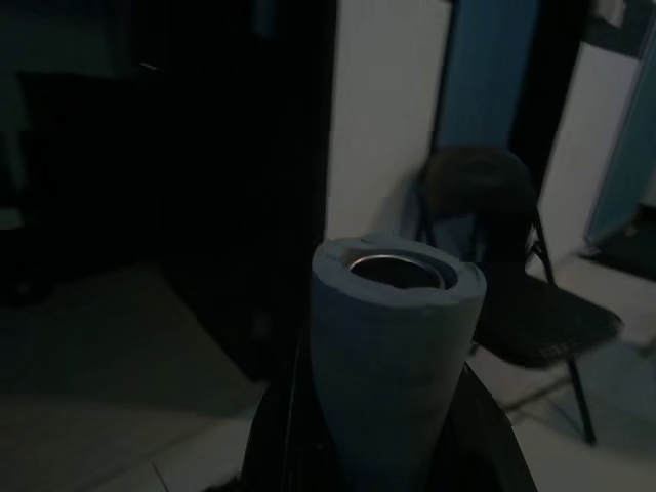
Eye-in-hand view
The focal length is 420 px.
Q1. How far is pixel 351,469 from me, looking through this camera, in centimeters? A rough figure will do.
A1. 7

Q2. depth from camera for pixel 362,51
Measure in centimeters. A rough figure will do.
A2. 79

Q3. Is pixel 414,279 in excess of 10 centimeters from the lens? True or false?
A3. False.

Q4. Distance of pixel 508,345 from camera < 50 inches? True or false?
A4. True.

